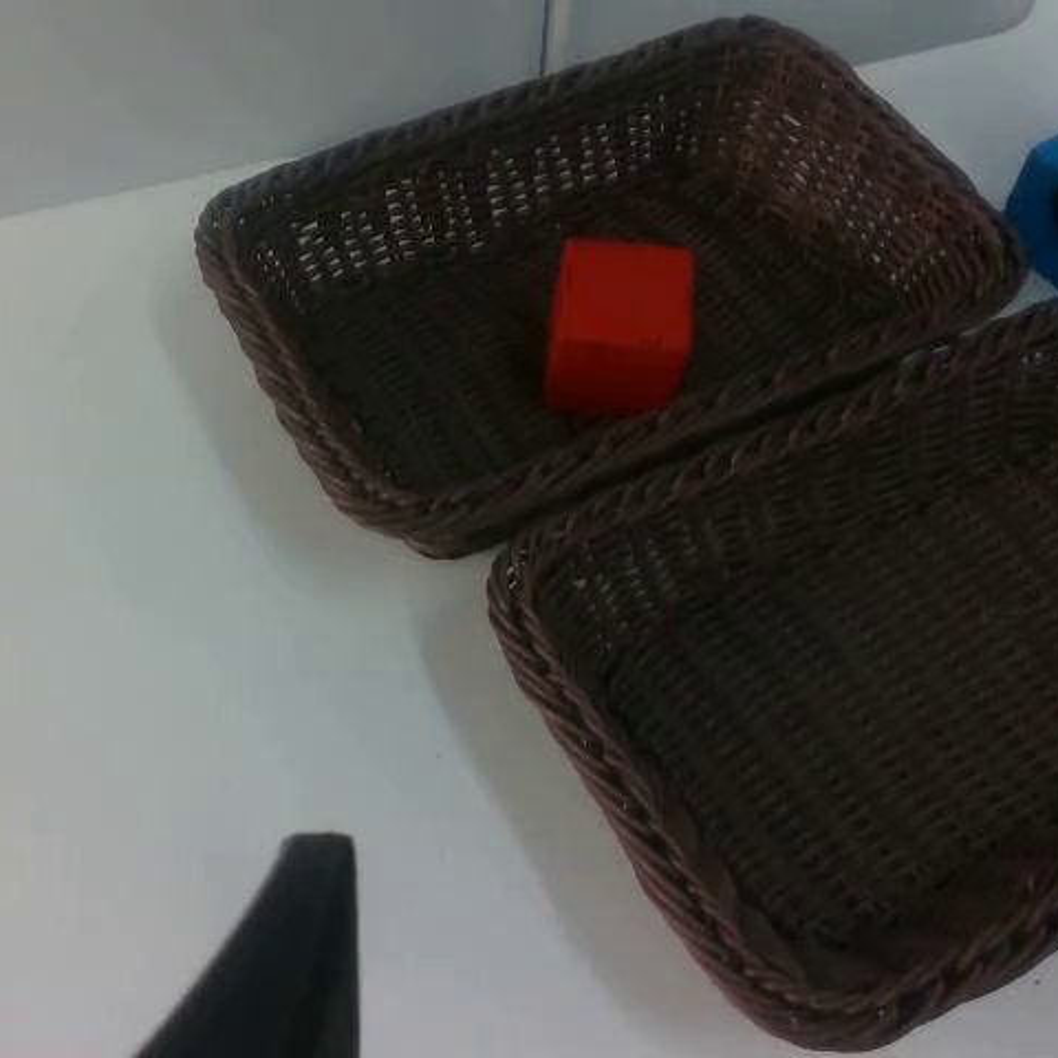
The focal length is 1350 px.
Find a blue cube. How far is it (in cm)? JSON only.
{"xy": [1056, 203], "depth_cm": 57.8}
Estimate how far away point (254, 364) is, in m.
0.505
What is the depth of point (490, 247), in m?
0.606
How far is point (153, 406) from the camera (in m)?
0.583
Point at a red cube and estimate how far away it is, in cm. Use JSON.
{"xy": [624, 325], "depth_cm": 51.0}
